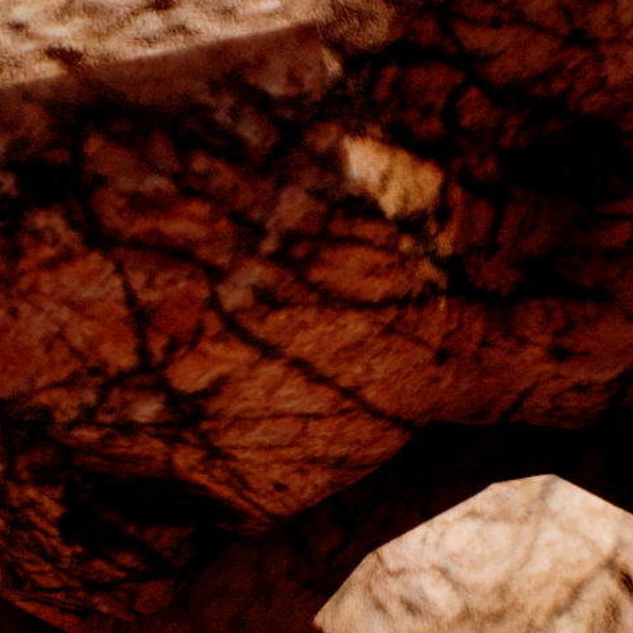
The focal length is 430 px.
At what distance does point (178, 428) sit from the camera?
3.96 metres

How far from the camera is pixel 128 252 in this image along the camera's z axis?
3476 millimetres

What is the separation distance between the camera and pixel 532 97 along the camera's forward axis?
3.63 metres

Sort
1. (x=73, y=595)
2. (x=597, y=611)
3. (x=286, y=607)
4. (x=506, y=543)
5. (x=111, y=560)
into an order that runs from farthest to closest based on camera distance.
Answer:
(x=73, y=595) > (x=111, y=560) > (x=286, y=607) > (x=506, y=543) > (x=597, y=611)

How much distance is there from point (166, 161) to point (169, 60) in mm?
670

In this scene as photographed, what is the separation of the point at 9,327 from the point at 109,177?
1.57 meters

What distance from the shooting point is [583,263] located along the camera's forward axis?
14.2 ft

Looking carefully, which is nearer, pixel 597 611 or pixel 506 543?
pixel 597 611

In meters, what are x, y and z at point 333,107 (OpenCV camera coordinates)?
(0.13, -1.49, 3.11)

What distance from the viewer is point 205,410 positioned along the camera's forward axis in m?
3.87

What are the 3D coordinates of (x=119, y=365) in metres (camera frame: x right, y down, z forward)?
(-1.67, 0.42, 3.71)

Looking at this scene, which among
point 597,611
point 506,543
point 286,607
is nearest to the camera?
point 597,611

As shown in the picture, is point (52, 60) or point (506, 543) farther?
point (506, 543)

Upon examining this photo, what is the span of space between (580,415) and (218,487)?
388cm

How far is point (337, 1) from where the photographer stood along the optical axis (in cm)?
309

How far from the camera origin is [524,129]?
3769mm

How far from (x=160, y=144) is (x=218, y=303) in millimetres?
1248

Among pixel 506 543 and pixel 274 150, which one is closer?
pixel 274 150

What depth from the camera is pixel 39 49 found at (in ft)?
10.8

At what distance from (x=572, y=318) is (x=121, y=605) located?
20.4ft

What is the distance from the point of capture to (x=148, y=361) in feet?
12.1

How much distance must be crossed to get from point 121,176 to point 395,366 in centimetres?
273

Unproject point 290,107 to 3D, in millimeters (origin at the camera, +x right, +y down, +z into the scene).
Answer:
(-177, -1503, 3151)
